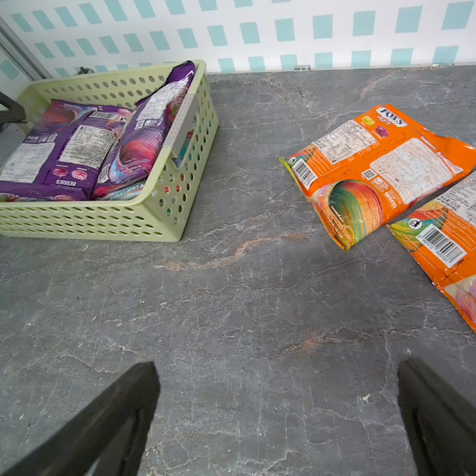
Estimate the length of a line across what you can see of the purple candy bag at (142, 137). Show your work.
Physical span ≈ 17.1 cm
Edge pixels: (112, 191), (186, 62)
Span in the image = √((186 − 112)² + (191 − 62)²) = 149 px
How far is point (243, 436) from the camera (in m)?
0.21
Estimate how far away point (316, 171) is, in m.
0.30
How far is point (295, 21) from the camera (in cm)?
42.0
